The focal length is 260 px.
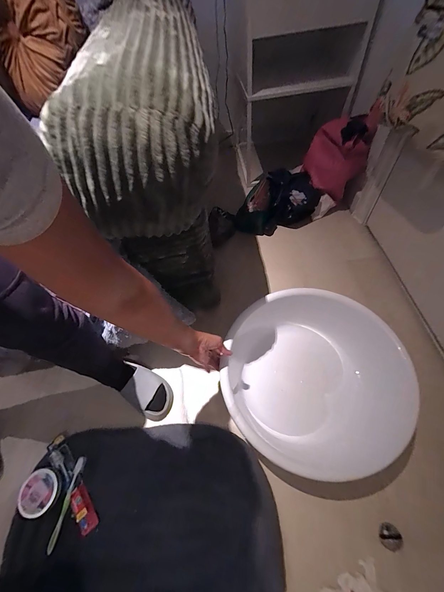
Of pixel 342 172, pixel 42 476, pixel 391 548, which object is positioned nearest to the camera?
pixel 391 548

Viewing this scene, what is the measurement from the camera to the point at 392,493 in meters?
0.624

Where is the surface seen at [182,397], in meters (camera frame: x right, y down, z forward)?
(-0.118, 0.300, 0.765)

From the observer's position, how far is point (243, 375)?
0.776 meters

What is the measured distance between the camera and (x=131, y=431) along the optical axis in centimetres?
71.4

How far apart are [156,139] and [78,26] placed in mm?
601

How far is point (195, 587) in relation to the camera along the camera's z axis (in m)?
0.537

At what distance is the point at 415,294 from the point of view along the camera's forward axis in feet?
2.720

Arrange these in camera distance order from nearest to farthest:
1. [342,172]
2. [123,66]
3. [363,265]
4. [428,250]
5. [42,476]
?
1. [123,66]
2. [42,476]
3. [428,250]
4. [363,265]
5. [342,172]

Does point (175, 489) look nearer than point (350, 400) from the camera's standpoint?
Yes

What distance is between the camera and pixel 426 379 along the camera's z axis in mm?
741

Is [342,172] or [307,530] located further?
[342,172]

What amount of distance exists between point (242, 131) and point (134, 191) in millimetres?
1464

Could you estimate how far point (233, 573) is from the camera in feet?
1.759

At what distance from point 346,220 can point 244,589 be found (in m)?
1.185

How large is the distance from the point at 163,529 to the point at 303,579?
12.29 inches

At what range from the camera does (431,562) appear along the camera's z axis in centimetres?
53.5

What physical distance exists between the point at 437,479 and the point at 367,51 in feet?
4.073

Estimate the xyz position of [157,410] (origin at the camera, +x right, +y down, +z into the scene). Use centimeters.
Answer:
(-18.2, 32.1, 72.3)

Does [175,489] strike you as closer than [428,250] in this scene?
Yes

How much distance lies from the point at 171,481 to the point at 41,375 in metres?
0.528

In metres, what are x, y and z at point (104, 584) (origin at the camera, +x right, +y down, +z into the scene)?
(-0.250, 0.615, 0.550)

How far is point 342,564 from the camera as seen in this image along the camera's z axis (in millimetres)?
539
